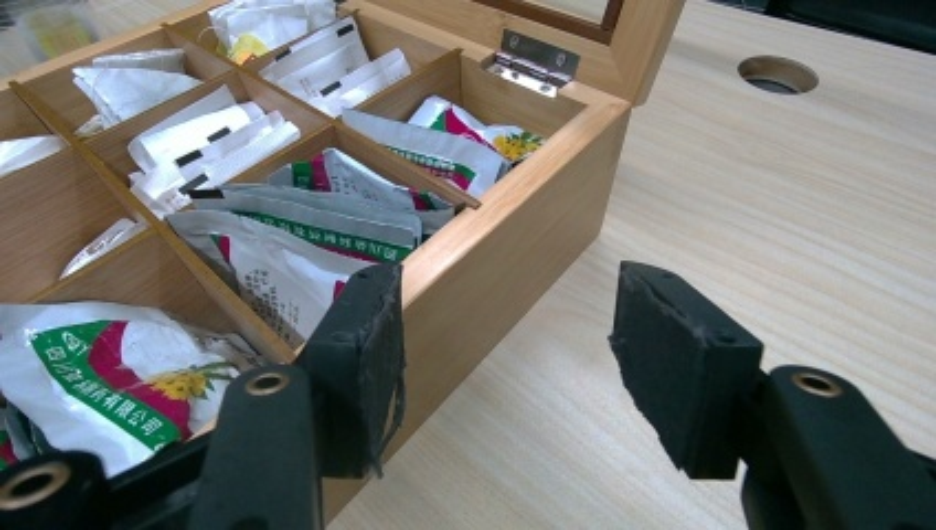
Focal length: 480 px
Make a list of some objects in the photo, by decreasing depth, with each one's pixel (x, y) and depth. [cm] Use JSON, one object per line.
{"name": "white paper packet", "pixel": [343, 34], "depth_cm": 23.5}
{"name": "white paper packet", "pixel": [385, 71], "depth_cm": 22.8}
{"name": "white paper packet", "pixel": [221, 98], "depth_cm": 21.0}
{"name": "white paper packet", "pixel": [177, 142], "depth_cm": 19.7}
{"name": "green and white packet", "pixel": [471, 166], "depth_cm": 16.9}
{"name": "green and white packet", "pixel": [334, 171], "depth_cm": 16.8}
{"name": "wooden compartment box", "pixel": [471, 281], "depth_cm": 15.2}
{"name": "green and white packet", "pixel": [288, 281], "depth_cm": 15.1}
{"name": "green and white packet", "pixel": [360, 237], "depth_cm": 14.4}
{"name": "green and white packet", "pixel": [115, 383], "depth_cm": 11.9}

